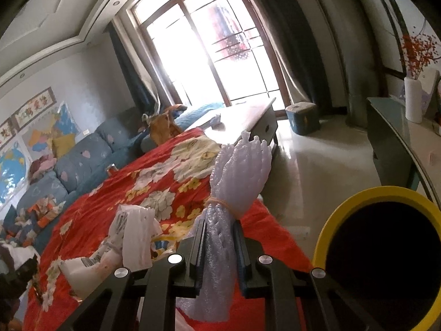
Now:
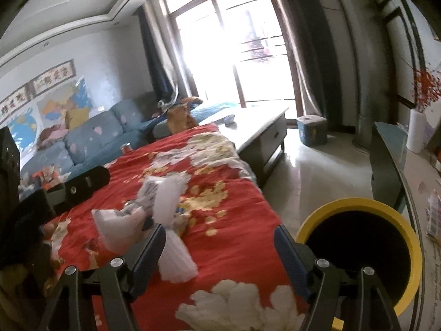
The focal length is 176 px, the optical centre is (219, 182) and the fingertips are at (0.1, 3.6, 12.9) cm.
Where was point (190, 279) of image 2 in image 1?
out of view
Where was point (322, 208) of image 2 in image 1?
[341, 207]
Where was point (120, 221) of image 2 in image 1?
[87, 274]
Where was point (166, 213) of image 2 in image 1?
[135, 258]
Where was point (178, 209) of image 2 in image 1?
[160, 243]
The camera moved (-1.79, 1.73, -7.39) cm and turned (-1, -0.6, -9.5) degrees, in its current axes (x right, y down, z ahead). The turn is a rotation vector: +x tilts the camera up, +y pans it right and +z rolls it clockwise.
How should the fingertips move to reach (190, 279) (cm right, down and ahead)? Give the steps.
Same point in image 1: out of view, so can't triangulate
Depth ≈ 18.6 cm
Right of the camera ≈ -3.5 cm
Down from the camera ≈ 11.6 cm
Offset = (right, down, depth) - fingertips = (-3.5, 11.6, 18.6) - (0.1, 3.6, 12.9) = (-3.6, 8.0, 5.7) cm
Between the fingers? no
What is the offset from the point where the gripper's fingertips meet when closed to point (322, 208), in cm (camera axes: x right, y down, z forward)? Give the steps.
Same point in image 1: (341, 207)
Lens distortion: too large to triangulate
Depth ≈ 30.3 cm
Right of the camera ≈ 20.3 cm
Down from the camera ≈ 5.2 cm
Offset = (right, down, depth) - fingertips = (20.3, 5.2, 30.3) - (0.1, 3.6, 12.9) = (20.2, 1.6, 17.4) cm
Between the fingers? no
